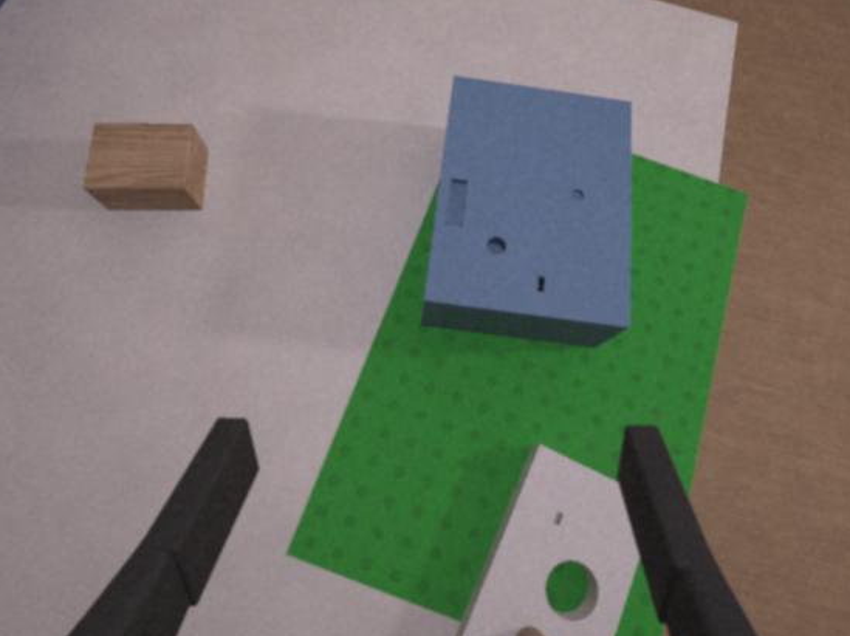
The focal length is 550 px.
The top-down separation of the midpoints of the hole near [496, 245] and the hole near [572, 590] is 0.243 metres.
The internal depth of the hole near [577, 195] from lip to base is 0.005 metres.
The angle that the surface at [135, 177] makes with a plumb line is 90°.
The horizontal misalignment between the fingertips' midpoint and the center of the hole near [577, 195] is 0.226 metres.
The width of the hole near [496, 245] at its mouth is 0.014 metres.
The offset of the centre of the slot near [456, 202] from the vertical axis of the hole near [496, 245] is 0.045 metres.
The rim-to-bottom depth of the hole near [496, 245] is 0.014 metres.
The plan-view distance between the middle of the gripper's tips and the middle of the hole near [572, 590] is 0.144 metres.
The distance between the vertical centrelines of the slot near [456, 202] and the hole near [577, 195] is 0.093 metres.
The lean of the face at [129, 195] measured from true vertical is 1°.
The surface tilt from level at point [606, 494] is 0°.
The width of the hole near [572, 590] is 0.038 metres.
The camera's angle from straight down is 14°.
